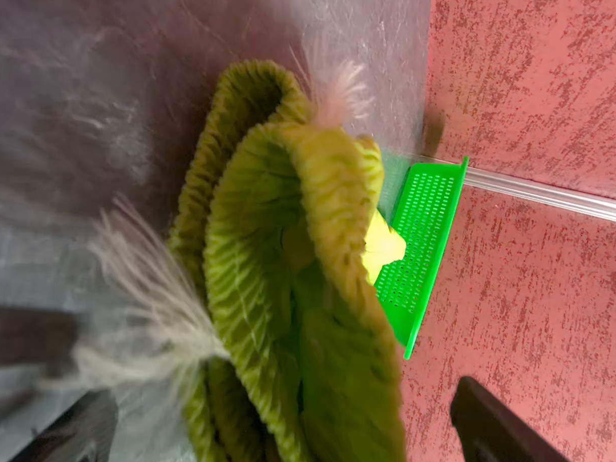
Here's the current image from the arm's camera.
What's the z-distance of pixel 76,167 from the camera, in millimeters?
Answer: 81 mm
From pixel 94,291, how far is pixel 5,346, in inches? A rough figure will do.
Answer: 1 in
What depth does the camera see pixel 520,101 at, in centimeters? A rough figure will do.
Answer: 59 cm
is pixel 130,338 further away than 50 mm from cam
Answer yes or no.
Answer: yes
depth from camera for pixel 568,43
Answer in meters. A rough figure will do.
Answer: 0.46 m
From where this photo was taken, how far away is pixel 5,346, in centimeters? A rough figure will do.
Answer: 8 cm
